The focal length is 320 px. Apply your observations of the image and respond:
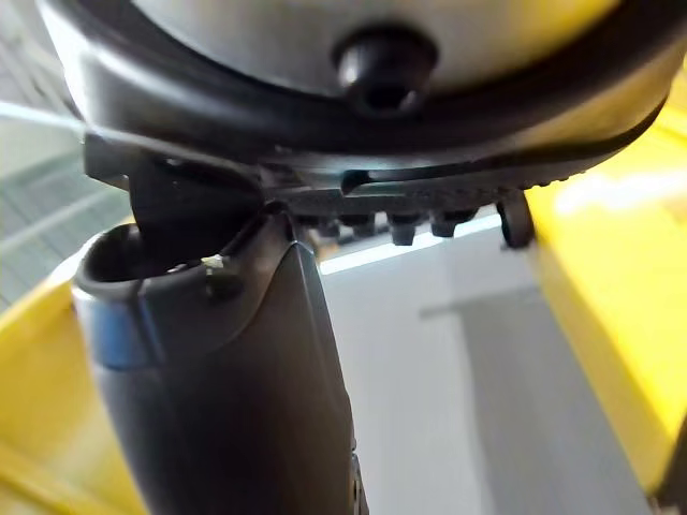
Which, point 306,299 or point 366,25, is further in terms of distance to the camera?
point 306,299

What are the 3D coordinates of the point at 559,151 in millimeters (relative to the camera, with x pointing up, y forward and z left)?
(21, 62, -40)

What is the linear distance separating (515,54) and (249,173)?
4.9 cm

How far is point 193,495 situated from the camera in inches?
2.26

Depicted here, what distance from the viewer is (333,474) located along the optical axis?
75 mm

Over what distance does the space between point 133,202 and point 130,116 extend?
0.061ft

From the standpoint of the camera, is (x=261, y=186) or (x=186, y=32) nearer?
(x=186, y=32)

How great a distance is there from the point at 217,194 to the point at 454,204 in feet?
0.172

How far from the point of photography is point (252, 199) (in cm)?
7.0

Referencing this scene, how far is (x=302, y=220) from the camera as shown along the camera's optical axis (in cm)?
8.2

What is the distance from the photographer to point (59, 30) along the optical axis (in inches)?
1.82

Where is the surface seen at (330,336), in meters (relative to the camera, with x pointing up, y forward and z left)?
(-0.018, 0.080, 0.005)

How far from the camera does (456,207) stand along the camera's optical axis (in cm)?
7.6

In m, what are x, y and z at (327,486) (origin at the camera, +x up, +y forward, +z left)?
(-0.051, 0.074, 0.005)

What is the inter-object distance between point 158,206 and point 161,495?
0.177ft

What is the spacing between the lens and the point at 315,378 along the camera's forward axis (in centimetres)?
6.8

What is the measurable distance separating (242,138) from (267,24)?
0.057ft

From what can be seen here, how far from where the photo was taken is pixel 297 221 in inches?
3.06

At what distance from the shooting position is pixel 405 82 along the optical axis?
0.047m

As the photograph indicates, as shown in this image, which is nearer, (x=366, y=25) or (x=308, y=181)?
(x=366, y=25)

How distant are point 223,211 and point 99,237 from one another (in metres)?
0.025
